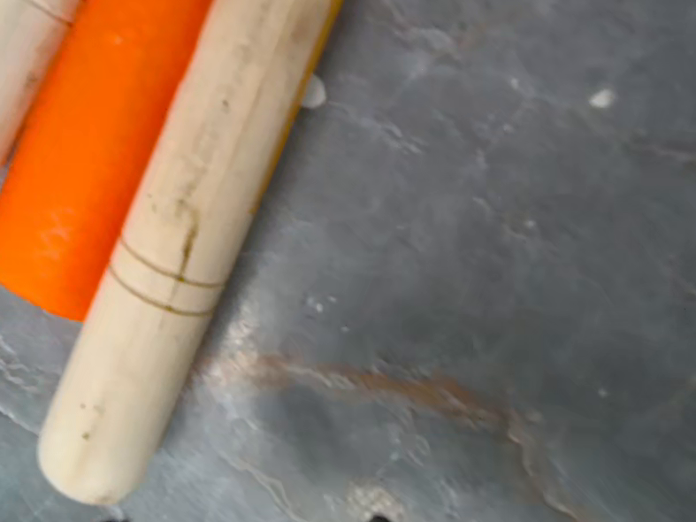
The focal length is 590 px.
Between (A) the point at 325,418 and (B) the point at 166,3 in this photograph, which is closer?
(B) the point at 166,3

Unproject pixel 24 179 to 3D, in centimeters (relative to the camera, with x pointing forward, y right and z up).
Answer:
(11.5, -6.9, 1.6)

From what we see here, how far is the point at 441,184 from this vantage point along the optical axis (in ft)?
0.41

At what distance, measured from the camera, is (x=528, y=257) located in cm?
12.3

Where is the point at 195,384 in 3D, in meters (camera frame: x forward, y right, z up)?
(0.136, -0.036, -0.026)

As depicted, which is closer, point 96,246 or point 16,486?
point 96,246

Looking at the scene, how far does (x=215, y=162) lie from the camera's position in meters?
0.11

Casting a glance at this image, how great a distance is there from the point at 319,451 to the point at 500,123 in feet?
0.24

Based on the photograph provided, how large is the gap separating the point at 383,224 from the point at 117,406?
0.06 m

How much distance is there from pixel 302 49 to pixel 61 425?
0.277 ft

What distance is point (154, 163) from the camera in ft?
0.36

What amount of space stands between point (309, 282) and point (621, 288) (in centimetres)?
5.9

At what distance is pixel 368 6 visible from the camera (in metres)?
0.12

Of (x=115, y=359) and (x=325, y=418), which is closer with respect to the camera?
(x=115, y=359)

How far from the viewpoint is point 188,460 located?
0.14m

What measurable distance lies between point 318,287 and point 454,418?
0.120ft

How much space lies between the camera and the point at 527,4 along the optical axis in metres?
0.12

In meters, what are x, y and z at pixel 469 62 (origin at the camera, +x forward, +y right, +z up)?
(0.119, 0.022, 0.037)

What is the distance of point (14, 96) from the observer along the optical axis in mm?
110

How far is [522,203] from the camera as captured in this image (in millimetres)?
122

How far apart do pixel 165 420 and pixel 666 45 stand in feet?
0.38
